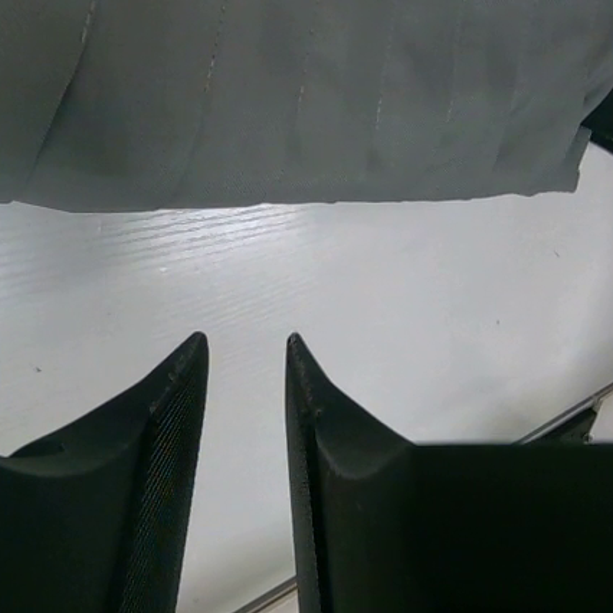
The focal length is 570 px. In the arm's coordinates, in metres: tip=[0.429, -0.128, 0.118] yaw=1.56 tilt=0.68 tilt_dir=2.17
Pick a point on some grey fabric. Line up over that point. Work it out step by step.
Grey fabric: pixel (248, 65)
Going straight down, the gripper lands at: (109, 211)
Error right in the image ≈ 0.046 m
Error up in the image ≈ 0.056 m
Image right, in the arm's axes = (cos(yaw), sin(yaw)) = (cos(1.56), sin(1.56)) = (0.011, 1.000)
Image up, in the arm's axes = (-sin(yaw), cos(yaw)) = (-1.000, 0.011)
Move = error right · image right + error up · image up = 0.046 · (0.011, 1.000) + 0.056 · (-1.000, 0.011) = (-0.055, 0.047) m
Target = tip + move = (0.429, -0.128) + (-0.055, 0.047) = (0.374, -0.081) m
Length of the move = √((-0.055)² + 0.047²) = 0.072 m
Lined up to begin with (within 0.02 m)? 0.072 ≥ 0.02, so no
